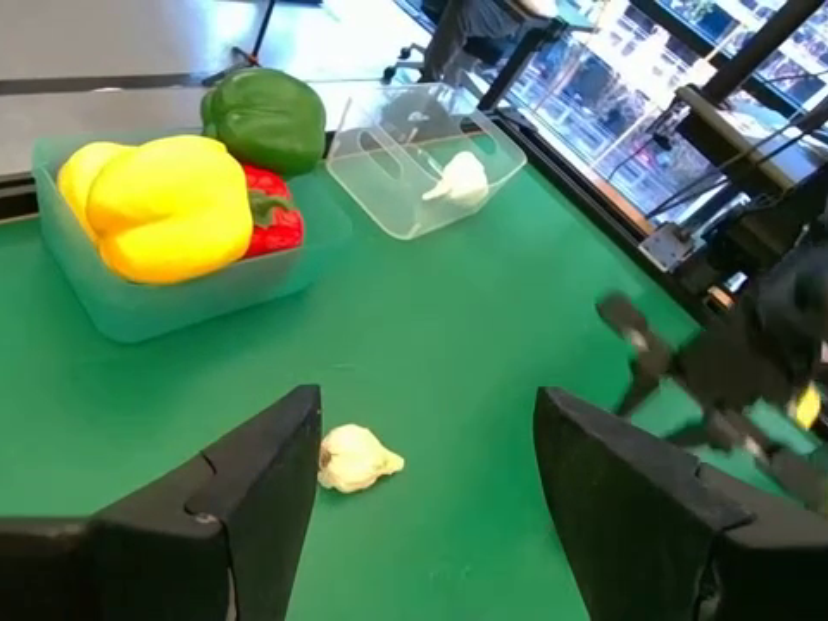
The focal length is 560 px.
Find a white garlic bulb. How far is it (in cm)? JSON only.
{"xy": [357, 459], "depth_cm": 34.0}
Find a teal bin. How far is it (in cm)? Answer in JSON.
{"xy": [138, 311], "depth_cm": 32.6}
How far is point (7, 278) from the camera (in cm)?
34.1
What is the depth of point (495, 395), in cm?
47.7
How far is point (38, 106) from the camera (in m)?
1.661
